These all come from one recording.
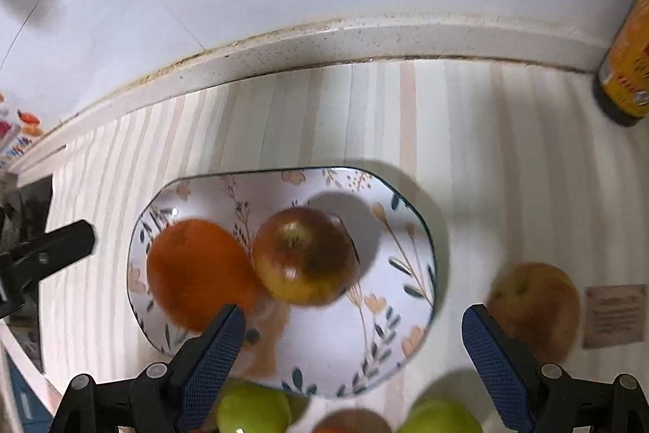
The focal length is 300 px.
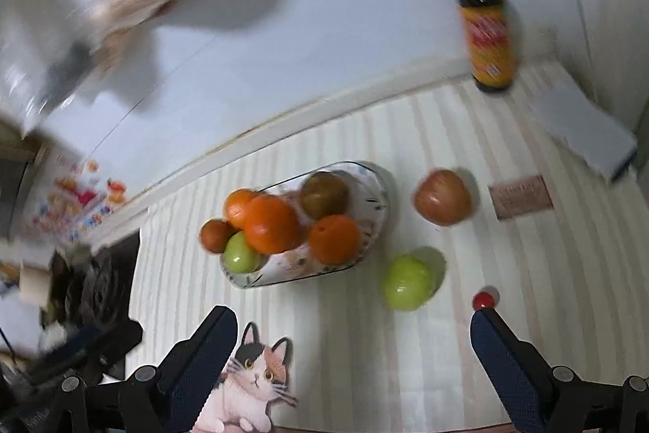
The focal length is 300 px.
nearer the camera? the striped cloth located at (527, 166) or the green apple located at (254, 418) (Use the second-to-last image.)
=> The green apple.
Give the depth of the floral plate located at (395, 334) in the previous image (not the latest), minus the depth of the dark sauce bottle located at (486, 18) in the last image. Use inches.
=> -3.5 inches.
